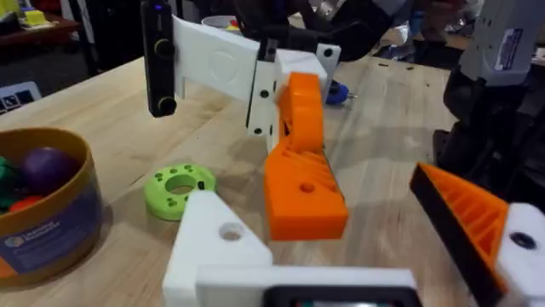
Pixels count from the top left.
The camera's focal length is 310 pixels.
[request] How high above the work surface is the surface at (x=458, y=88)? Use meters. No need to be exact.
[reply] 0.13
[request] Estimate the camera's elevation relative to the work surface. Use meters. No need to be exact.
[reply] 0.28
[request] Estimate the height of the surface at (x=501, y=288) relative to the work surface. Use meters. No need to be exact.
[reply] 0.17
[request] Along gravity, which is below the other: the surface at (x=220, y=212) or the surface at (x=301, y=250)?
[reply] surface at (x=301, y=250)
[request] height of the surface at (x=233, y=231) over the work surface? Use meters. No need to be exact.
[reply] 0.20
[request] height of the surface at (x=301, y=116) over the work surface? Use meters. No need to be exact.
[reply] 0.19
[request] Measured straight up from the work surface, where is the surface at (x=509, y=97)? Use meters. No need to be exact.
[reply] 0.13
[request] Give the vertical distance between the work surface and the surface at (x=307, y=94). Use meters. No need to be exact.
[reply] 0.20
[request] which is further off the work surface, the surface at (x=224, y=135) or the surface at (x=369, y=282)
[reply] surface at (x=369, y=282)
